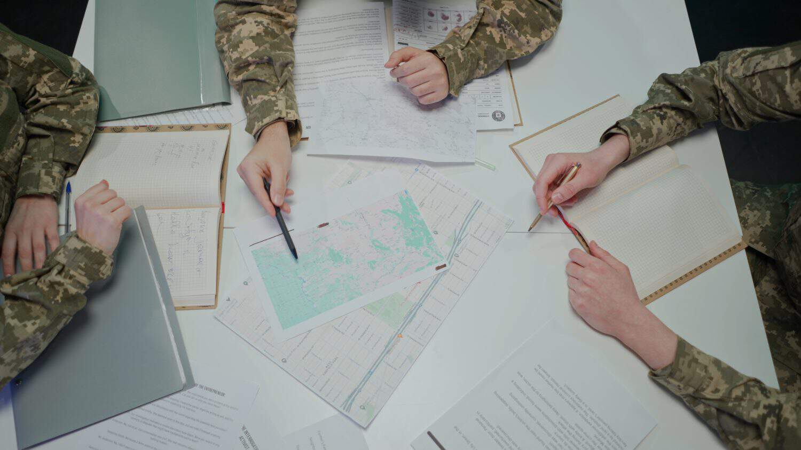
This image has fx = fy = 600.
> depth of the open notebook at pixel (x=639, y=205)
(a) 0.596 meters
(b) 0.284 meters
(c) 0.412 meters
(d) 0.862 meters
d
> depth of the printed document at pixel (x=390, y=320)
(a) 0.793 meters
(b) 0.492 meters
a
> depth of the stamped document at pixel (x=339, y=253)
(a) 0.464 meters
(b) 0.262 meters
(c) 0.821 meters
c
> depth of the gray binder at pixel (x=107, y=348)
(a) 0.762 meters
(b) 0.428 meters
a
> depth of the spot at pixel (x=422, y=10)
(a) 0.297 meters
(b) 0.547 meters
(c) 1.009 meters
c
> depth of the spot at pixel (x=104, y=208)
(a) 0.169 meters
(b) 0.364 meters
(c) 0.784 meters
c
